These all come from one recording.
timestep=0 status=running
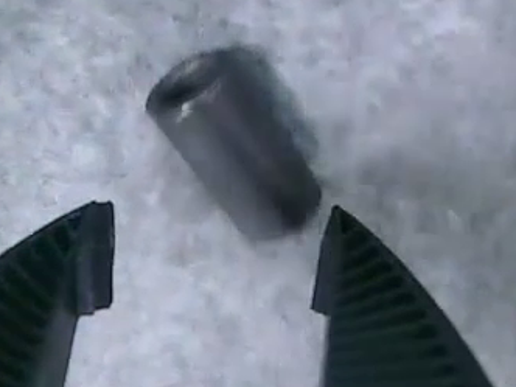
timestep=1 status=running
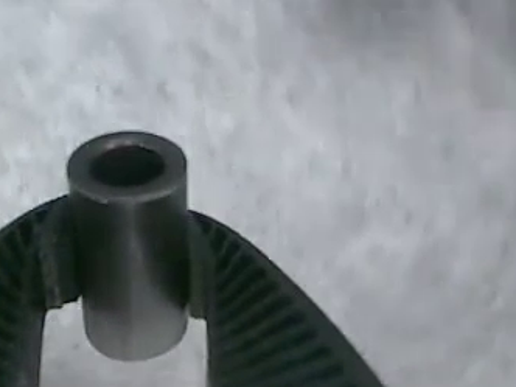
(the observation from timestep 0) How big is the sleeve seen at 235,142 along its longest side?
3.8 centimetres
